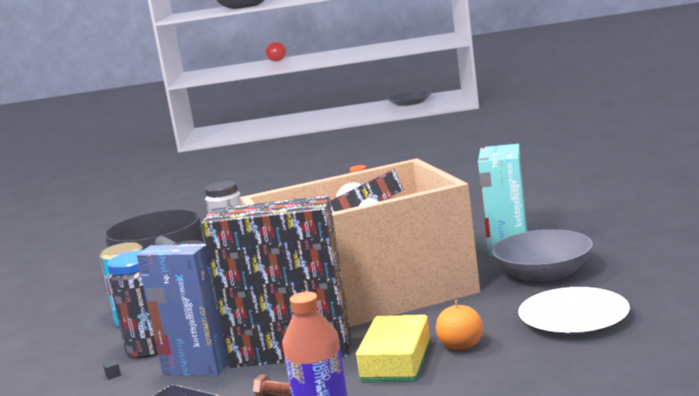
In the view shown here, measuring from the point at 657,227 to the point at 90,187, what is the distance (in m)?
1.483

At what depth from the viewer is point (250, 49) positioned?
430.6cm

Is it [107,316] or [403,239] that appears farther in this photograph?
[107,316]

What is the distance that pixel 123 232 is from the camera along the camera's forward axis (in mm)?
1704

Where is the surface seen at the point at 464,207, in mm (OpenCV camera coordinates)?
(168, 14, 1351)

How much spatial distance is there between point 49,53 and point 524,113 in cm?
259.5

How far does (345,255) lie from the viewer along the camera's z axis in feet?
4.300

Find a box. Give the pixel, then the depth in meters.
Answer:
(271,272), 1.217 meters

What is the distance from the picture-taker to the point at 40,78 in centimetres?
431.7

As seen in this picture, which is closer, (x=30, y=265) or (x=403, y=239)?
(x=403, y=239)

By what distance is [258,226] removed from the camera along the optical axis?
3.936ft

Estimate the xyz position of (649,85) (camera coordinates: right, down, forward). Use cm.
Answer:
(86.2, -32.3, 266.0)

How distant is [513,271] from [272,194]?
0.391 metres

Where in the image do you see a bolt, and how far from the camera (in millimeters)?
[269,387], 1156 millimeters

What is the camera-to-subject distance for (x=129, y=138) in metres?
3.034

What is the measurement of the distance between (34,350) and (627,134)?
4.623 ft

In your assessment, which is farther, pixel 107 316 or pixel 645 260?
pixel 107 316

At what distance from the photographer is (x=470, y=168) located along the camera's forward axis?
2.071 meters

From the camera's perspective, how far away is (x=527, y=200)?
5.877ft
